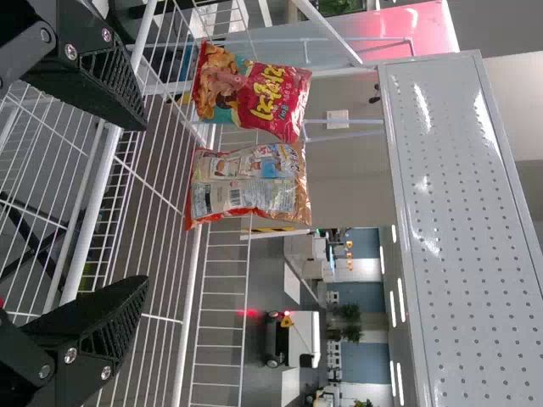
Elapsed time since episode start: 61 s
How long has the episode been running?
61 seconds
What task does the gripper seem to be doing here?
It seems to be picking up or placing snack bags at a white wire rack.
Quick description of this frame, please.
A sideways view of a black two-finger gripper facing two snack bags on a white wire rack, with a perforated metal panel and an indoor space behind.
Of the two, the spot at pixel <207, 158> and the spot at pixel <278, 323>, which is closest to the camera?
The spot at pixel <207, 158>
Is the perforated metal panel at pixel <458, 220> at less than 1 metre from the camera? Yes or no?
Yes
